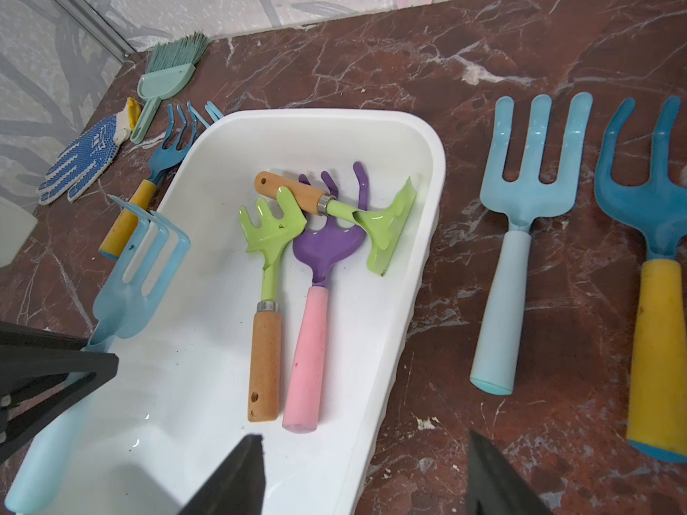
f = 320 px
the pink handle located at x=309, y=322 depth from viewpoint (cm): 25.9
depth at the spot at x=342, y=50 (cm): 40.0
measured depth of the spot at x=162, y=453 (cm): 29.5
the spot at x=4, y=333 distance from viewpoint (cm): 20.3
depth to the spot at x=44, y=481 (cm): 22.5
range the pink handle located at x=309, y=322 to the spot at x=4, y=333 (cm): 18.4
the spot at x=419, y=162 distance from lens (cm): 24.3
